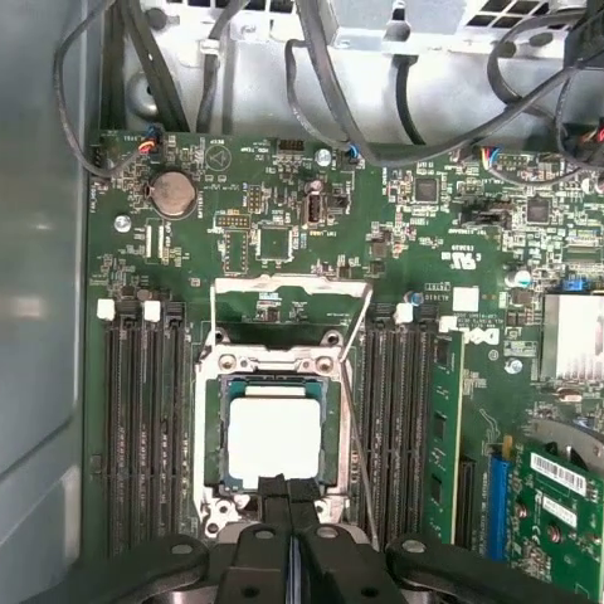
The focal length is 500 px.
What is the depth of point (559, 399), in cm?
25.5
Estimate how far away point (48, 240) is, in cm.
19.5
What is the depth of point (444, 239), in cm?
24.9
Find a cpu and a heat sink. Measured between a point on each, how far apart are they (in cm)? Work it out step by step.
Cpu: at (276, 434), depth ≈ 23.8 cm
Heat sink: at (590, 337), depth ≈ 24.4 cm
Offset in the image plane ≈ 16.2 cm
Depth offset = 24.4 - 23.8 = 0.6 cm
Straight-line distance = √(offset in the image plane² + depth offset²) = √(16.2² + 0.6²) = 16.2 cm
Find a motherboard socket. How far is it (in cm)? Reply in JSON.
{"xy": [213, 495], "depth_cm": 24.3}
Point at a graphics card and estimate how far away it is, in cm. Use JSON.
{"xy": [575, 497], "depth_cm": 19.7}
